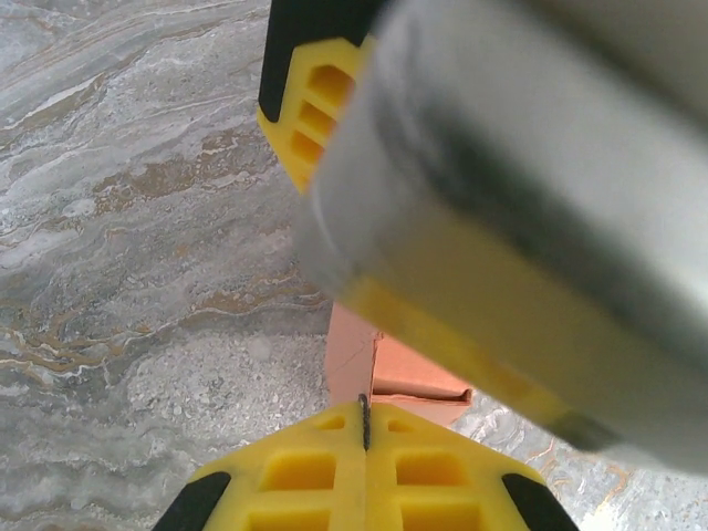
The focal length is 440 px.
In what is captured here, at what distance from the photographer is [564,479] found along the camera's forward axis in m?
0.211

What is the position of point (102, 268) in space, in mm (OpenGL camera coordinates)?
(-139, -1, -234)

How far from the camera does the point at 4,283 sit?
22.3 cm

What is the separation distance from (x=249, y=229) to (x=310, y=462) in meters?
0.201

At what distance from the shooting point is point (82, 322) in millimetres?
219

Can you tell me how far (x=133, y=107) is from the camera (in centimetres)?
28.9

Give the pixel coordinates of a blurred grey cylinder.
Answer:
(499,222)

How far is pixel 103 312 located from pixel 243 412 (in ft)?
0.297

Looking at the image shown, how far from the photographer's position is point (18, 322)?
0.215m

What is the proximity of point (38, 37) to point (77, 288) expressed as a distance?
8.30 inches

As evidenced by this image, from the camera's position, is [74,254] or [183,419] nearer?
[183,419]

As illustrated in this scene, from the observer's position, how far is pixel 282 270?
0.246m

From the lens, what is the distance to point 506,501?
0.055 m

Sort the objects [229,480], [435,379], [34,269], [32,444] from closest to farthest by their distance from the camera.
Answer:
[229,480], [435,379], [32,444], [34,269]

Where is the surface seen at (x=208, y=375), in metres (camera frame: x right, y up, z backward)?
(-0.075, -0.054, -0.215)

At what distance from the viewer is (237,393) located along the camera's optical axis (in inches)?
8.36

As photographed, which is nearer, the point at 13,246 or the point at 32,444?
the point at 32,444

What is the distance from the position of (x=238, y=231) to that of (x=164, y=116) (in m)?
0.105
